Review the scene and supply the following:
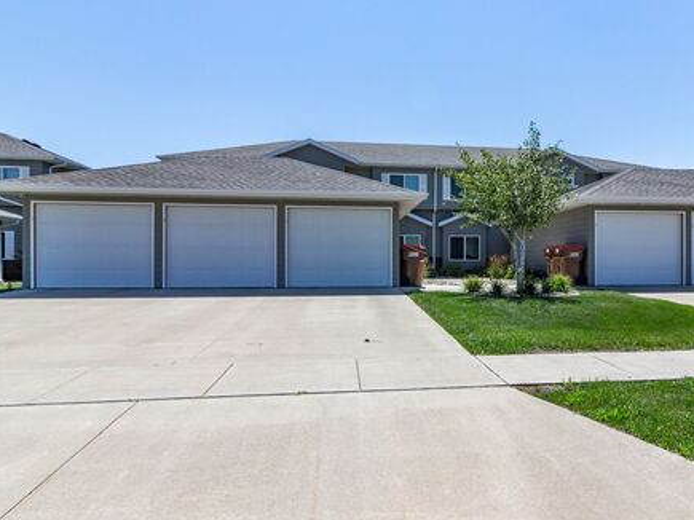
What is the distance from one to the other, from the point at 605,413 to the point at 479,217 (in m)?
9.91

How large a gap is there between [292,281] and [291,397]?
11.5 meters

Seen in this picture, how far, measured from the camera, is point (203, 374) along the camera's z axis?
20.5 ft

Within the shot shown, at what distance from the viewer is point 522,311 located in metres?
10.3

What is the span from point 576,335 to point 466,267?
17.9 meters

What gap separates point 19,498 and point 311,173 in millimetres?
15650

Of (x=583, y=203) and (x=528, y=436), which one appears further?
(x=583, y=203)

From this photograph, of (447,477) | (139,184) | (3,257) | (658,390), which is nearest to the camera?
(447,477)

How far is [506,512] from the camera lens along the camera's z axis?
2.88 m

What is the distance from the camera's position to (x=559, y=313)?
9.96 meters

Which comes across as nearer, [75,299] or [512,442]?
[512,442]

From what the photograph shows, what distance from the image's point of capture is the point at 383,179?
88.1 feet

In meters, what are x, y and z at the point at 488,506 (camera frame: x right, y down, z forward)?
(0.84, 1.46, 2.96)

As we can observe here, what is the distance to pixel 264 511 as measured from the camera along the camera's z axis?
10.0ft

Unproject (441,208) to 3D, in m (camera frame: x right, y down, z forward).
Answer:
(5.02, -2.74, 26.55)

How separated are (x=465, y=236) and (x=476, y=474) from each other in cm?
2347

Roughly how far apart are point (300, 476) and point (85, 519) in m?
1.21

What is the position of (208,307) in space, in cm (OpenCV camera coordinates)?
(-317, 109, 1248)

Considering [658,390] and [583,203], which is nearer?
[658,390]

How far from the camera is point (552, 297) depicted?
12.4m

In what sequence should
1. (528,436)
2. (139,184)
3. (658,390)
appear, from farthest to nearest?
(139,184), (658,390), (528,436)

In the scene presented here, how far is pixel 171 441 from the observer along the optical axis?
4211mm

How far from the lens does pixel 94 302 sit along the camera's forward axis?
13.4m
